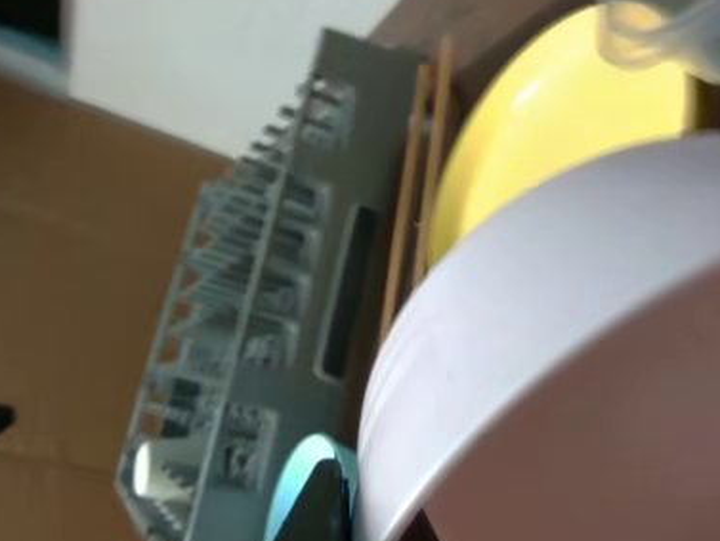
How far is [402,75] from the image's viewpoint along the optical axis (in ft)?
1.836

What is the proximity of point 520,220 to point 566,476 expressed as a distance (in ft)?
0.218

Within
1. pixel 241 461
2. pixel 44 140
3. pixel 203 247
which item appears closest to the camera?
pixel 241 461

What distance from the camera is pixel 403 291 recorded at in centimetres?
46.3

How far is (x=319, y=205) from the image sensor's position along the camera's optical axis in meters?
0.512

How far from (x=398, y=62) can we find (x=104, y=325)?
73.1 cm

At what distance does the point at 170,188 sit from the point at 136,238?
0.114m

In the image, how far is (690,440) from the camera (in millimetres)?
130

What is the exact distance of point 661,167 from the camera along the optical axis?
8.4 cm

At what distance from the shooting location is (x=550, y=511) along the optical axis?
0.132 meters

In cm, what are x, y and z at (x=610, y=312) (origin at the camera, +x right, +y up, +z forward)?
(2.5, -0.4, 6.3)

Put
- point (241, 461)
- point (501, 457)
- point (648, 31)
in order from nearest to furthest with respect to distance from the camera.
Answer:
1. point (501, 457)
2. point (648, 31)
3. point (241, 461)

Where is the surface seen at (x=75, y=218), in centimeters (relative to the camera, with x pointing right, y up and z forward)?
(-48.9, 8.9, 105.5)

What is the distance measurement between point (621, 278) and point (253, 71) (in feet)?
2.981

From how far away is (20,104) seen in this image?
1.047m

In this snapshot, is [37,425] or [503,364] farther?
[37,425]

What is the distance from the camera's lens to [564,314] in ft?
0.223

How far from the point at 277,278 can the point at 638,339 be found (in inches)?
15.40

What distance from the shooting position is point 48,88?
107.4cm

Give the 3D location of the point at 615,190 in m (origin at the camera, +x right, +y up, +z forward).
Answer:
(0.034, 0.011, 0.084)

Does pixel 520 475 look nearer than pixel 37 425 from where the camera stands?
Yes

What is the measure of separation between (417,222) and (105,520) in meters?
0.823

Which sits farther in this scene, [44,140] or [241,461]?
[44,140]
